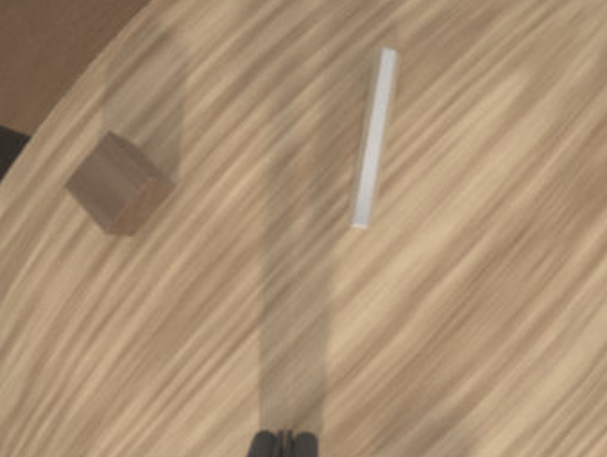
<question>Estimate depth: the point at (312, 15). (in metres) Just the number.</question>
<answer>0.128</answer>
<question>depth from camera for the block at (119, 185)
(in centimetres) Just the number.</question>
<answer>10.9</answer>
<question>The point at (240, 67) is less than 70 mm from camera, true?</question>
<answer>no</answer>
